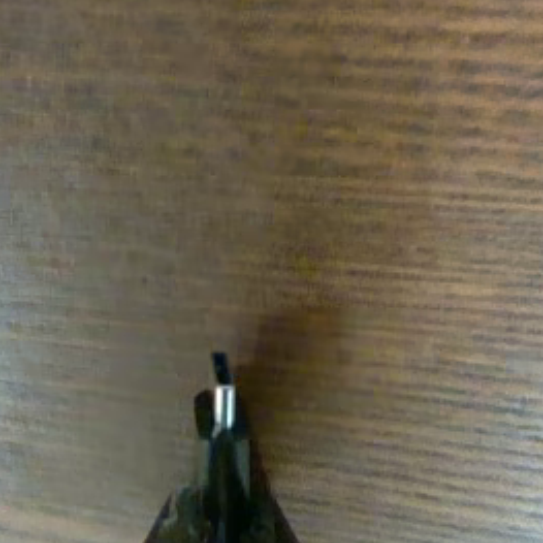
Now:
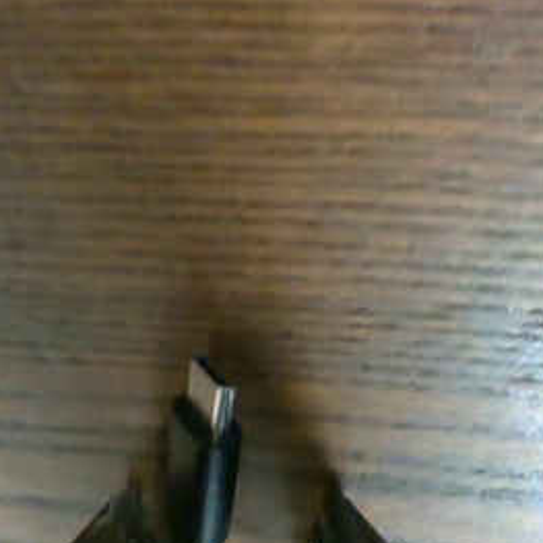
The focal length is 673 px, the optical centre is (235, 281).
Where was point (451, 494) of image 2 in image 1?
out of view
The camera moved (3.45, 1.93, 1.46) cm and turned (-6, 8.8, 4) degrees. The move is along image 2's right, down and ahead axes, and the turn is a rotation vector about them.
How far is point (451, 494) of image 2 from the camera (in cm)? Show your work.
In image 1: out of view, so can't triangulate
Estimated depth ≈ 9.3 cm
